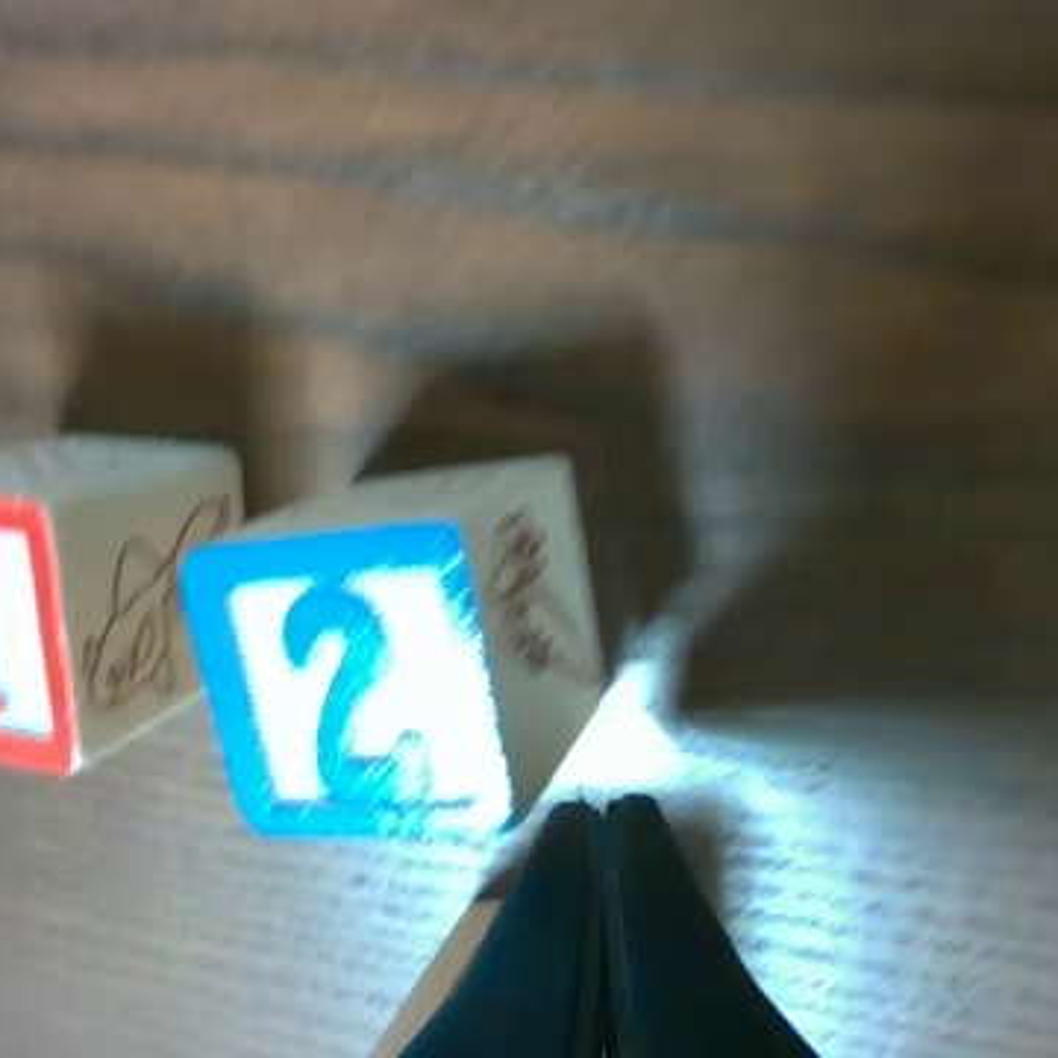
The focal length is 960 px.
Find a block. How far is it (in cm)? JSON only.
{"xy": [395, 627], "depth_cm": 8.1}
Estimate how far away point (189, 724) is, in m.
0.132
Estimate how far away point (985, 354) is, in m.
0.091
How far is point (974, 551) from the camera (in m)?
0.096
